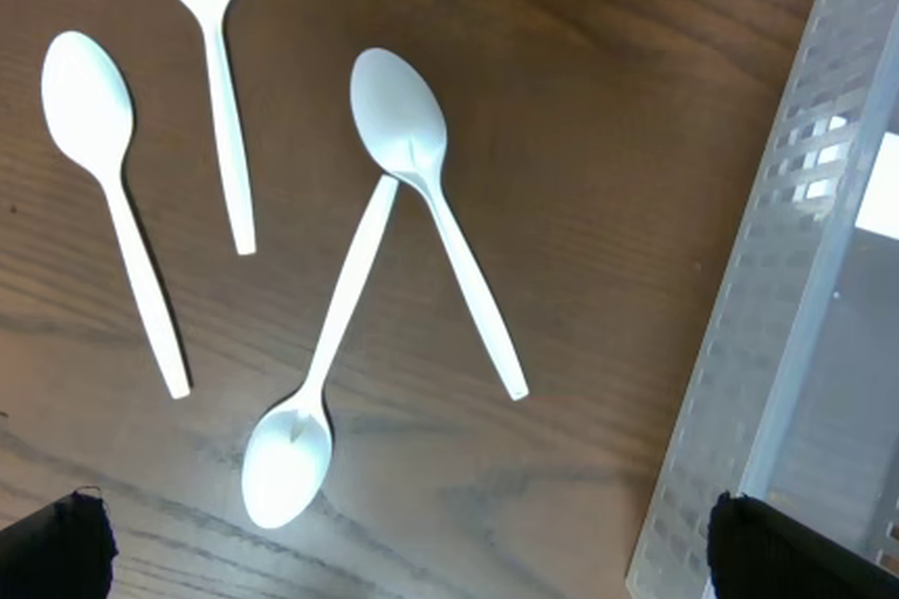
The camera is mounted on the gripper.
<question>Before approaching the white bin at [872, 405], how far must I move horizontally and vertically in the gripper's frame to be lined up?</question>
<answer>Right by 21.7 centimetres and down by 11.1 centimetres</answer>
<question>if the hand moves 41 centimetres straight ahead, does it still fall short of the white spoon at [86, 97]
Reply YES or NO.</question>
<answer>NO</answer>
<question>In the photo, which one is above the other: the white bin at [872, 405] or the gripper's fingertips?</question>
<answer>The white bin at [872, 405]</answer>
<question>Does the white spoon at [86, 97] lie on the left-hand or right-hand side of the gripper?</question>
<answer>Left</answer>
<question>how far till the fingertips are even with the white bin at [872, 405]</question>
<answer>Around 18.5 centimetres</answer>
